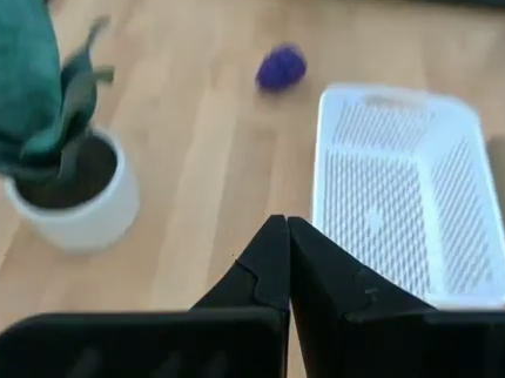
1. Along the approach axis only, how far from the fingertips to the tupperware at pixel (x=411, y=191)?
It's 27.5 cm.
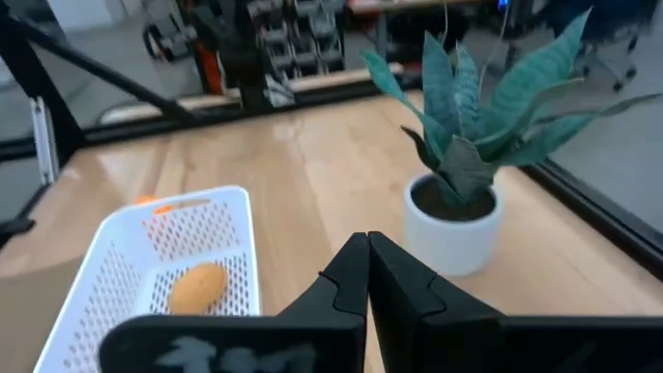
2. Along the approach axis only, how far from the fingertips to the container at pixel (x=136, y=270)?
It's 20.0 cm.
